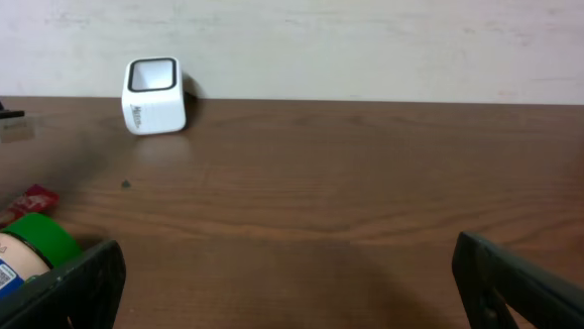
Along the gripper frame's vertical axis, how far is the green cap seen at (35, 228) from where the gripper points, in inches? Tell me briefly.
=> Shift 3.4 in down.
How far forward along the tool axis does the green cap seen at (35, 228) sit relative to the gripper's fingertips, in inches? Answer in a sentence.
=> For the fingertips to be even with the green cap seen at (35, 228), the arm must advance 4.8 in.
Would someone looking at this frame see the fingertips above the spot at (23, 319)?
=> Yes.
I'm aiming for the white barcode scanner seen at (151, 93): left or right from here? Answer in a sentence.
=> From the hand's current position, the white barcode scanner seen at (151, 93) is to the left.
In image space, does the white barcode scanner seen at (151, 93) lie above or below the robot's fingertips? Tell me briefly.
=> The white barcode scanner seen at (151, 93) appears above the robot's fingertips in the image.
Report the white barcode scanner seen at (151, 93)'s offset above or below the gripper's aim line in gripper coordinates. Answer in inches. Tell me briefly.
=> Move the gripper 2.2 in down.
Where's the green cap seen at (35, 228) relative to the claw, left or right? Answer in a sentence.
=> To reach the green cap seen at (35, 228), the hand has to go left.
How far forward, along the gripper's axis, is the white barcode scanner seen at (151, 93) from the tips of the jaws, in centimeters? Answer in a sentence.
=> Moving straight along its axis, the tool tip reaches the level of the white barcode scanner seen at (151, 93) after 38.8 cm.
